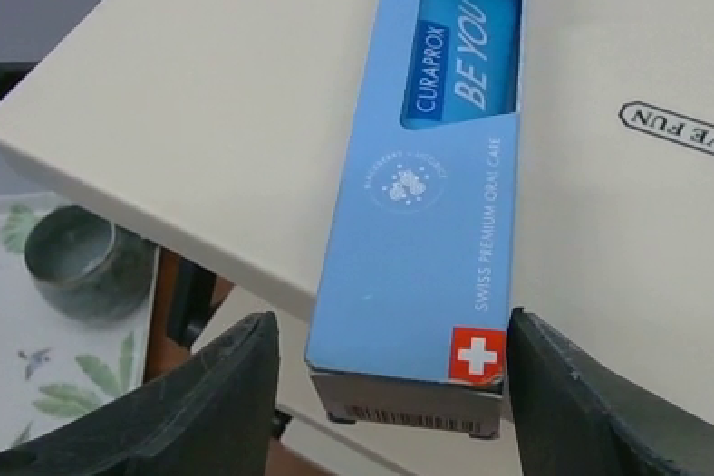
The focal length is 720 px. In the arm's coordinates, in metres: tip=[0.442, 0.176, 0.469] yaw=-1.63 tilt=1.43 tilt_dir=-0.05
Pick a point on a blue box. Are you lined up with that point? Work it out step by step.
Blue box: at (408, 328)
Where the gripper would land if it went straight down: (390, 326)
Error right in the picture ≈ 0.004 m
Error up in the picture ≈ -0.005 m
Picture right, in the arm's axes = (cos(yaw), sin(yaw)) = (cos(-1.63), sin(-1.63)) = (-0.059, -0.998)
Picture up, in the arm's axes = (-sin(yaw), cos(yaw)) = (0.998, -0.059)
Move = error right × picture right + error up × picture up = 0.004 × (-0.059, -0.998) + (-0.005) × (0.998, -0.059) = (-0.005, -0.004) m
Target = tip + move = (0.442, 0.176) + (-0.005, -0.004) = (0.437, 0.172) m
Length of the move = √((-0.005)² + (-0.004)²) = 0.006 m
Lined up (within 0.02 m)? 0.006 < 0.02, so yes
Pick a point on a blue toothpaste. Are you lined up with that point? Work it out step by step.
Blue toothpaste: at (464, 58)
Where the gripper would land if it went straight down: (390, 326)
Error right in the picture ≈ 0.019 m
Error up in the picture ≈ 0.068 m
Picture right, in the arm's axes = (cos(yaw), sin(yaw)) = (cos(-1.63), sin(-1.63)) = (-0.059, -0.998)
Picture up, in the arm's axes = (-sin(yaw), cos(yaw)) = (0.998, -0.059)
Move = error right × picture right + error up × picture up = 0.019 × (-0.059, -0.998) + 0.068 × (0.998, -0.059) = (0.067, -0.023) m
Target = tip + move = (0.442, 0.176) + (0.067, -0.023) = (0.509, 0.153) m
Length of the move = √(0.067² + (-0.023)²) = 0.071 m
Lined up (within 0.02 m)? 0.071 ≥ 0.02, so no
